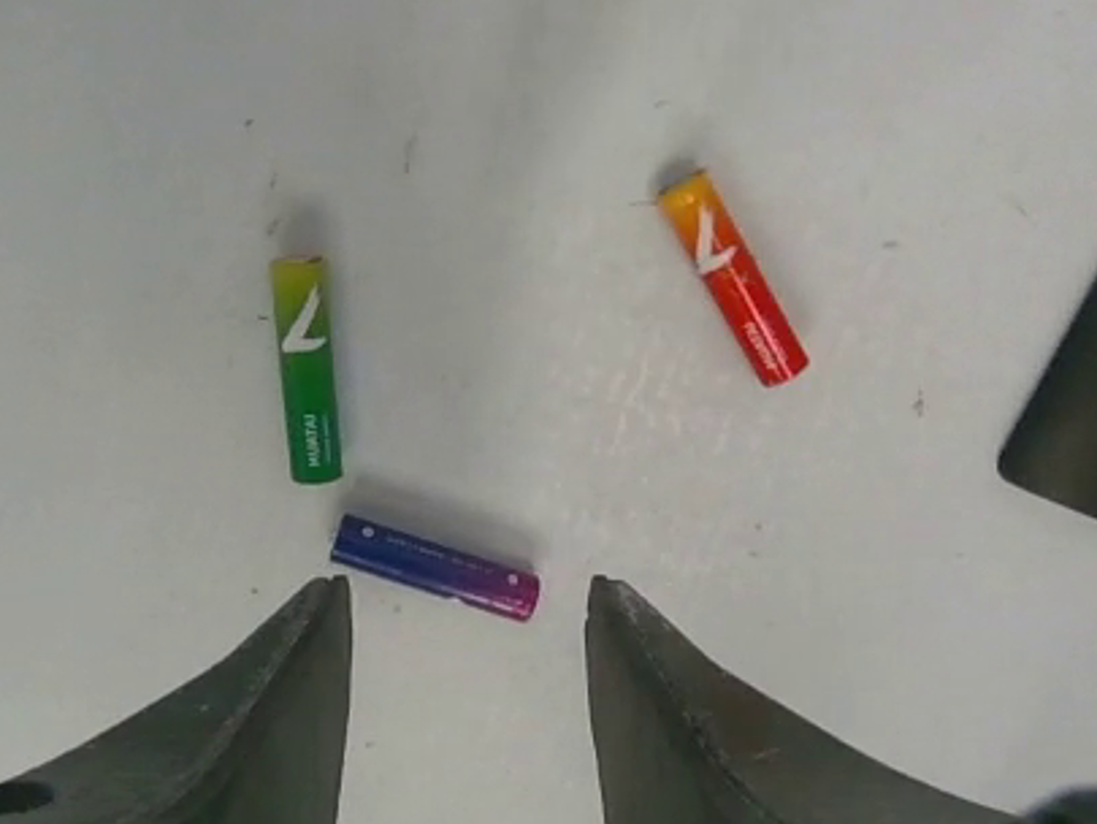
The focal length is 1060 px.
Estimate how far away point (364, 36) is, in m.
0.190
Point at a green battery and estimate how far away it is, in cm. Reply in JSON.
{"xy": [296, 280], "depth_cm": 19.5}
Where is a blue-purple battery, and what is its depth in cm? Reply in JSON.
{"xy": [369, 546], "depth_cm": 21.2}
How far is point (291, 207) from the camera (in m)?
0.199
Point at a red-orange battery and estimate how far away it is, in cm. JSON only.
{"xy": [708, 231], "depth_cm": 19.4}
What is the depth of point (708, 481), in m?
0.218
